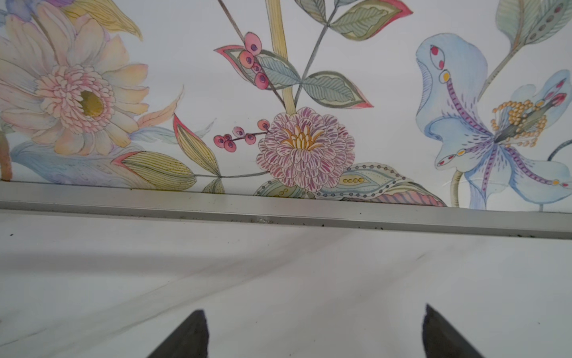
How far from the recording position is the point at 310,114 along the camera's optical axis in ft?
0.742

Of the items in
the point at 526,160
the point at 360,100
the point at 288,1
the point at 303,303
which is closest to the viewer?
the point at 288,1

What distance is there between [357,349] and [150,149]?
231 millimetres

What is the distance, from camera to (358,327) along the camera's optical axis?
0.182 metres

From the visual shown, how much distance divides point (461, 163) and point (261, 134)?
0.197 meters

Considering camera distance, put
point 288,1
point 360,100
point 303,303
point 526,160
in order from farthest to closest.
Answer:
point 526,160
point 360,100
point 303,303
point 288,1

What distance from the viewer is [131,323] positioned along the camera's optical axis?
7.50 inches

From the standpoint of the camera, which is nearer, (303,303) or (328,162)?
(303,303)

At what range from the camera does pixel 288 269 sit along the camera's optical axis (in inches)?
8.27

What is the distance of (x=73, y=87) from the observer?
0.227 meters

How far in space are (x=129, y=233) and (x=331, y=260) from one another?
0.165 m

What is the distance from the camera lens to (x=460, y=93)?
0.663ft

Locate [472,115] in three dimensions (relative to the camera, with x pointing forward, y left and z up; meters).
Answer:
(0.215, -0.163, 0.051)

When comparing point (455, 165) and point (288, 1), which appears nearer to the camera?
point (288, 1)

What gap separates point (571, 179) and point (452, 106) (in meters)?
0.166

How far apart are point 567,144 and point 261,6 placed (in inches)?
11.48

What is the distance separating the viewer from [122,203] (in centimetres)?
26.8

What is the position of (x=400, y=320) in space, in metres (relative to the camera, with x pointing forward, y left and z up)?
(0.184, -0.082, -0.093)

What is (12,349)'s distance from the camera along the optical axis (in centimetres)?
18.4

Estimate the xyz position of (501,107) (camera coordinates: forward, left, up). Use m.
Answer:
(0.206, -0.182, 0.056)

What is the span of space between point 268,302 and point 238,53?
0.169 m

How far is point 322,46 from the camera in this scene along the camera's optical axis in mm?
189

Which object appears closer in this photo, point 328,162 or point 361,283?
point 361,283
